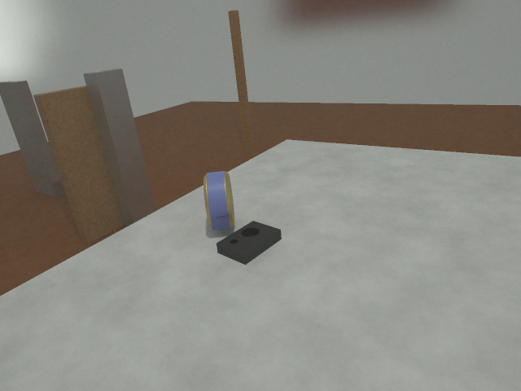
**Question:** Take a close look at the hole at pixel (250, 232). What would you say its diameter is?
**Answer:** about 2.5 cm

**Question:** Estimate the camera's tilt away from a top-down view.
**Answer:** about 67°

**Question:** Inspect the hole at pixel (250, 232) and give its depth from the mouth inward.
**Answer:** about 1.3 cm

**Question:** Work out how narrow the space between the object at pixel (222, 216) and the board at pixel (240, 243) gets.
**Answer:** about 1.6 cm

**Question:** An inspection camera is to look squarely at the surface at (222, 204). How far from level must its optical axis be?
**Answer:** about 16°

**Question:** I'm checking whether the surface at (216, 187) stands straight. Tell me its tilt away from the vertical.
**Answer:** about 49°

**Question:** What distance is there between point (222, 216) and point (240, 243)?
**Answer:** about 5.4 cm

